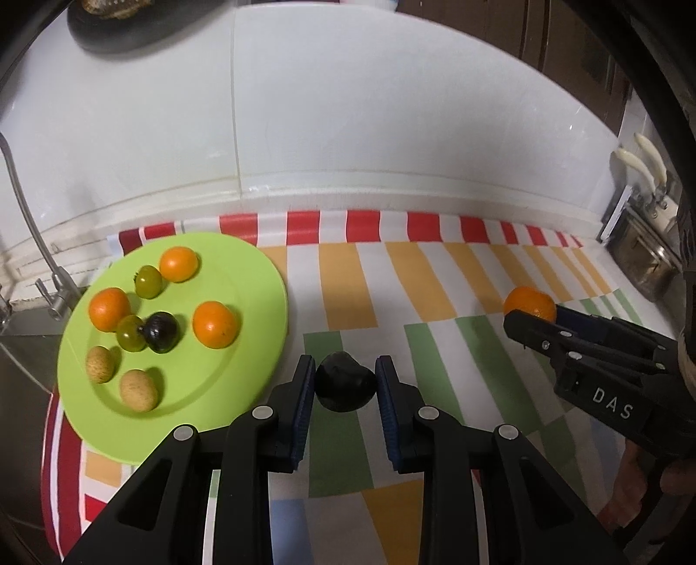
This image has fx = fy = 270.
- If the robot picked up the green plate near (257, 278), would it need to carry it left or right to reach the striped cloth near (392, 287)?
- right
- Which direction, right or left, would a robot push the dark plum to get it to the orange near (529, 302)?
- right
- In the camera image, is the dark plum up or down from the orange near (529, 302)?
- down
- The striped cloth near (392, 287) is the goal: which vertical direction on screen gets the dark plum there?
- up
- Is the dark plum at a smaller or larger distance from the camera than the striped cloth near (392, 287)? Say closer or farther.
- closer
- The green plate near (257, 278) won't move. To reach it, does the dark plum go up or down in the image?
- up
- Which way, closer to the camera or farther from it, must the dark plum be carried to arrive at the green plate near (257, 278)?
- farther
